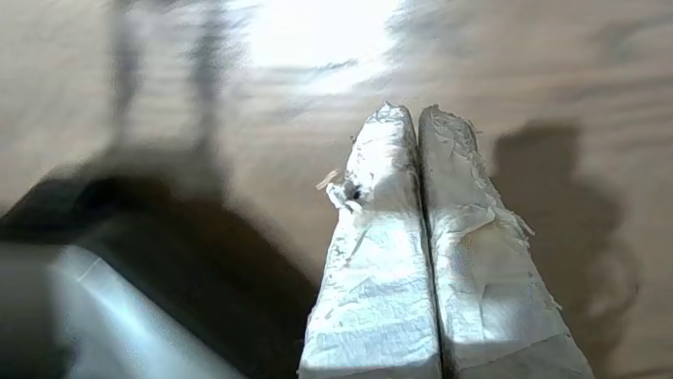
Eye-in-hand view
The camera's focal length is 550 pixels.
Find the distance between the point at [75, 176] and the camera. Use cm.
In this image, the depth of the point at [75, 176] is roughly 62.9 cm.

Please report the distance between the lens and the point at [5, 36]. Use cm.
The distance between the lens and the point at [5, 36] is 60.3 cm.

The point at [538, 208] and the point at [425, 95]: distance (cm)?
The estimated distance from the point at [425, 95] to the point at [538, 208] is 16.6 cm.

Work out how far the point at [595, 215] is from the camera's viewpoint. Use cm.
The camera sees the point at [595, 215] at a depth of 55.0 cm.

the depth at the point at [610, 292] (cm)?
In this image, the depth of the point at [610, 292] is roughly 57.1 cm.

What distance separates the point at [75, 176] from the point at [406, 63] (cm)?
From the point at [75, 176] to the point at [406, 63] it is 38.8 cm.

